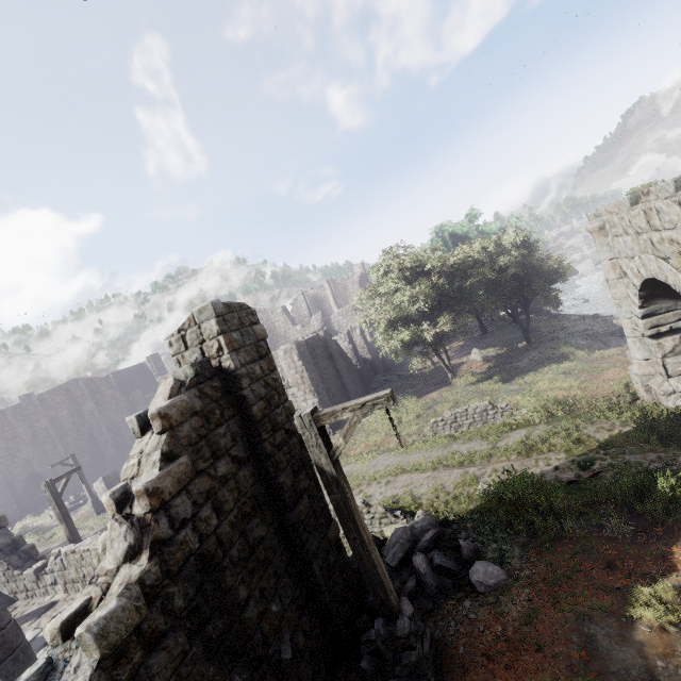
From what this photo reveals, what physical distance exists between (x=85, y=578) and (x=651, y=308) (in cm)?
1761

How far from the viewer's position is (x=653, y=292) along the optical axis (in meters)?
9.12

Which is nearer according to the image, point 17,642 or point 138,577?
point 138,577

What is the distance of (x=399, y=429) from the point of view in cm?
1658

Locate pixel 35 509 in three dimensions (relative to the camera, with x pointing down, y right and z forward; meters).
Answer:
(17.65, -31.90, 35.62)

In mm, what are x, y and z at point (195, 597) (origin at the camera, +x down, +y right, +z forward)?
(3364, -1901, 4457)

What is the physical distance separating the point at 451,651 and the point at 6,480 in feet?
154

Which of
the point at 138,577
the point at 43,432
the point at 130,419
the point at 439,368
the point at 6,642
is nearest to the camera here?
the point at 138,577

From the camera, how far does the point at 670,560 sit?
5.68 m

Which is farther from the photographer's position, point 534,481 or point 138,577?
point 534,481

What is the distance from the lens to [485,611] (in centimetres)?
621

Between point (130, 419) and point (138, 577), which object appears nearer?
point (138, 577)

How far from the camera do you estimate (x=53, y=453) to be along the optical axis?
121 ft

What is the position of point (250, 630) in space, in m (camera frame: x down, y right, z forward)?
(4.30, -1.33, 5.05)

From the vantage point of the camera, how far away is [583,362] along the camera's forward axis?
52.8 ft

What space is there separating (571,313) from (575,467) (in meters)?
33.0

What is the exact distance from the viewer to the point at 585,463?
28.9 ft

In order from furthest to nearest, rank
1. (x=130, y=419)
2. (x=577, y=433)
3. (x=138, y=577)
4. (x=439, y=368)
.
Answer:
1. (x=439, y=368)
2. (x=577, y=433)
3. (x=130, y=419)
4. (x=138, y=577)

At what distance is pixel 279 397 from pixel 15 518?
44603mm

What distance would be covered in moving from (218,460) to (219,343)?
208 centimetres

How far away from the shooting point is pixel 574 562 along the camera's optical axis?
20.9 ft

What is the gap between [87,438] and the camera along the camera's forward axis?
3941 centimetres

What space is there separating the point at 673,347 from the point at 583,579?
742 centimetres
